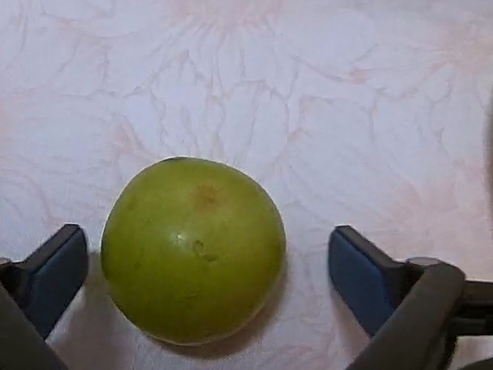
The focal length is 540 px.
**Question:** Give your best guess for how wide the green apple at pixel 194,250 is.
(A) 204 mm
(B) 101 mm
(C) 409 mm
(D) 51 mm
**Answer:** (D)

